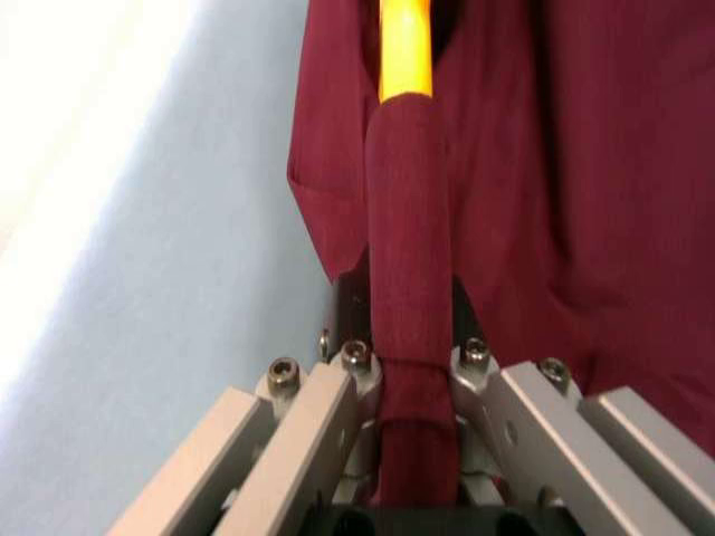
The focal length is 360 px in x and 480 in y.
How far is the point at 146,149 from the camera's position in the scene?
428 mm

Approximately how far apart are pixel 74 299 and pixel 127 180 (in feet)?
0.379

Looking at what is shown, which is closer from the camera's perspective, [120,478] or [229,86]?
[120,478]

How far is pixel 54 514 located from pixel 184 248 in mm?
235

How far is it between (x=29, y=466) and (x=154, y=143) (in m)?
0.276

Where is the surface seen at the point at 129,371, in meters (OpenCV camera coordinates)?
(-0.240, 0.080, 0.381)

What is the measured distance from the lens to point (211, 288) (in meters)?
0.477

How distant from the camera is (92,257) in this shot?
36.6cm

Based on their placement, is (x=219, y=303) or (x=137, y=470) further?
(x=219, y=303)

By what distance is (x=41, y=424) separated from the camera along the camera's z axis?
1.032 ft

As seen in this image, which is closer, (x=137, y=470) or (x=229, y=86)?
(x=137, y=470)

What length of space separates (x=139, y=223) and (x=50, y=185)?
8.2cm

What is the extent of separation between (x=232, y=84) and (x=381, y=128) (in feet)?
1.328

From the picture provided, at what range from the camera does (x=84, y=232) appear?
364 mm

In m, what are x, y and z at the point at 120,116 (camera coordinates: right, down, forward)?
(-0.267, -0.131, 0.407)

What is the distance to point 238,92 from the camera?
455 millimetres

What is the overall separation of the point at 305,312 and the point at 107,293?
0.675ft

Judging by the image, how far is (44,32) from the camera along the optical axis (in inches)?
17.78

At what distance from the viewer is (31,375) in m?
0.315

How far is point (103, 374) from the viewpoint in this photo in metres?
0.360

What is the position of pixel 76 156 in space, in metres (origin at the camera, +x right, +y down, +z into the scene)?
(-0.297, -0.091, 0.382)
